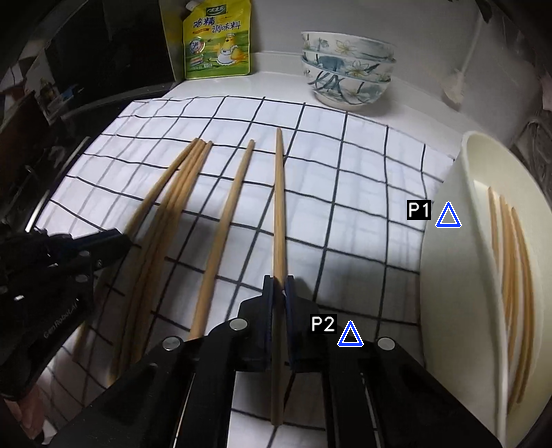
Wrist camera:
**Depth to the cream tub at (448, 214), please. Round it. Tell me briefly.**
About 4 inches from the camera.

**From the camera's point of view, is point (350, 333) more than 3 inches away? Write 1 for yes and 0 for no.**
1

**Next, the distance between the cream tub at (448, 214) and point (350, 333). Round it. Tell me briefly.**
Roughly 4 inches in a straight line.

